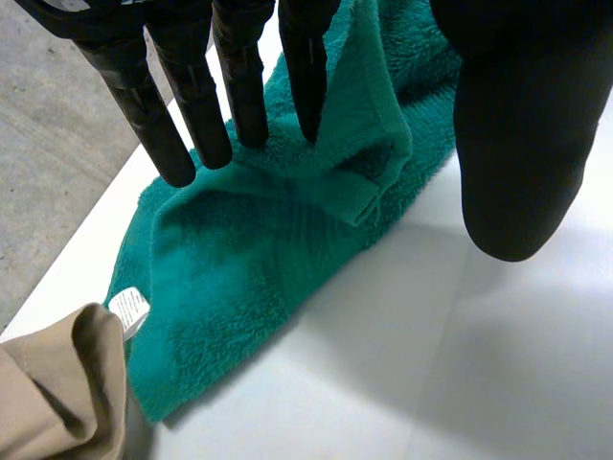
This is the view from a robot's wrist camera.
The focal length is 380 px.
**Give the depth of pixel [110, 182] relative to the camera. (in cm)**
Pixel [110, 182] sits about 55 centimeters away.

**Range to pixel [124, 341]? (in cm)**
Approximately 19 centimeters.

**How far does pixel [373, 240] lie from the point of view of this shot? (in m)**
Looks like 0.16 meters.

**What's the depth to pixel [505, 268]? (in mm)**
Its depth is about 129 millimeters.

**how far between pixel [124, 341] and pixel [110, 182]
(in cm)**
Close to 43 centimeters.

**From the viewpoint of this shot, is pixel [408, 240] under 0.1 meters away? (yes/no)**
no

